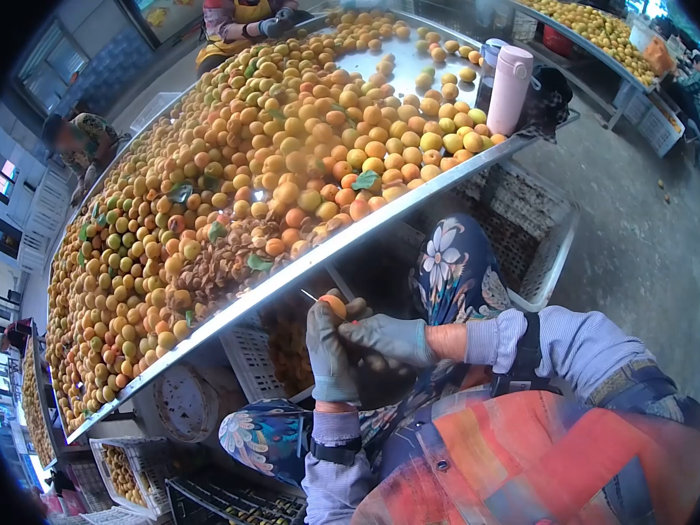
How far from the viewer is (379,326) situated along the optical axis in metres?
0.330

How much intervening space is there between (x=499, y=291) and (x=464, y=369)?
0.448 ft

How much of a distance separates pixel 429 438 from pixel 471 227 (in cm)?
30.5

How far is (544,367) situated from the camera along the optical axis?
0.760 ft

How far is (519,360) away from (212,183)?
672mm

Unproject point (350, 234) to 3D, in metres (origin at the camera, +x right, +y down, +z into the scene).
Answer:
(0.000, -0.043, 0.418)

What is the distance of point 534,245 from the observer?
2.514 feet

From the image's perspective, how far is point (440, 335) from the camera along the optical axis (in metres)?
0.295

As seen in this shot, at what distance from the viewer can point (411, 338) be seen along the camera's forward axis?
11.64 inches

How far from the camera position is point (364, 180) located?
17.78 inches

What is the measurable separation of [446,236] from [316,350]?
0.256 metres

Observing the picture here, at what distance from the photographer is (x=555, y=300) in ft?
2.378

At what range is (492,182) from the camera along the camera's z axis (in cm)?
72.4

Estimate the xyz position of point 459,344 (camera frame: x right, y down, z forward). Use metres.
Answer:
(0.126, 0.096, 0.284)

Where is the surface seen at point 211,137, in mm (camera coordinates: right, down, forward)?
(-342, -305, 544)

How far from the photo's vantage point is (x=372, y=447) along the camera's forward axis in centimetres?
36.8
